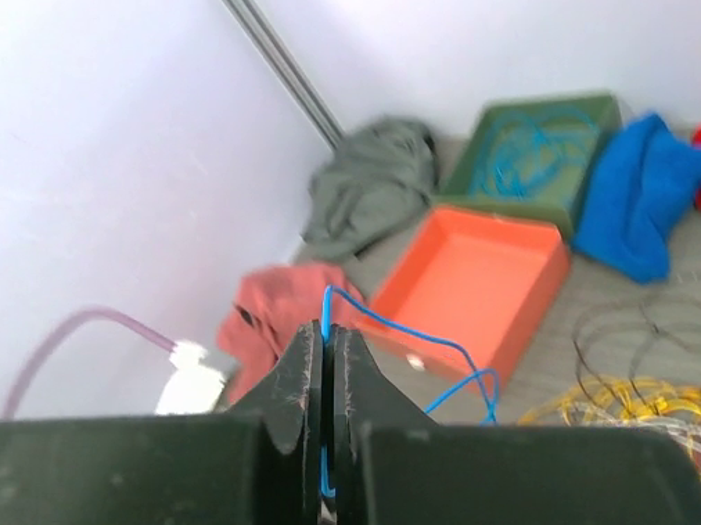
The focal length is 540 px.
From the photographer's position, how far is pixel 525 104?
0.77 m

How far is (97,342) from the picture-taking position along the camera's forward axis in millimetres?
765

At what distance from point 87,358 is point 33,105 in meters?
0.34

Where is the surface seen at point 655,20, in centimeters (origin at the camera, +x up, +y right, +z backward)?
(25.8, 32.6, -58.4)

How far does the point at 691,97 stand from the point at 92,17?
0.75 meters

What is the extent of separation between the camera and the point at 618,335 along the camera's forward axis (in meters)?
0.55

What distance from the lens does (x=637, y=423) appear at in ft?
1.58

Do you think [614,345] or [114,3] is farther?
[114,3]

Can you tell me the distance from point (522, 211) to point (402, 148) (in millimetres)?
262

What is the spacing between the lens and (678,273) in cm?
55.9

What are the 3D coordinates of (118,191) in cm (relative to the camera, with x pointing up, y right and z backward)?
(10.0, -32.9, -76.3)

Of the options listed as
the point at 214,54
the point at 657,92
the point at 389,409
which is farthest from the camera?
the point at 214,54

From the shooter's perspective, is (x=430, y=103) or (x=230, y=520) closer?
(x=230, y=520)

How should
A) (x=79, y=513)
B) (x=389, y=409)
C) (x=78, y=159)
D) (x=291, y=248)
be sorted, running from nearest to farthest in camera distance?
1. (x=79, y=513)
2. (x=389, y=409)
3. (x=78, y=159)
4. (x=291, y=248)

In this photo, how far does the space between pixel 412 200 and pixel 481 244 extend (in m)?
0.14

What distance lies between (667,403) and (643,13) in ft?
1.33

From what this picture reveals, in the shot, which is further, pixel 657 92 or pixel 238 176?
pixel 238 176

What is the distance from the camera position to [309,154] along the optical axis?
100.6 cm

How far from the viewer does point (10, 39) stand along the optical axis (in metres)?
0.65

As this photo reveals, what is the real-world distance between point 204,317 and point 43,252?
0.27 m

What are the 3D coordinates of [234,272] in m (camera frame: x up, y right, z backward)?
(-0.017, -0.196, -0.918)

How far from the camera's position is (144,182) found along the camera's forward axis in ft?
2.59

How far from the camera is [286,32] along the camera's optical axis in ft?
2.90
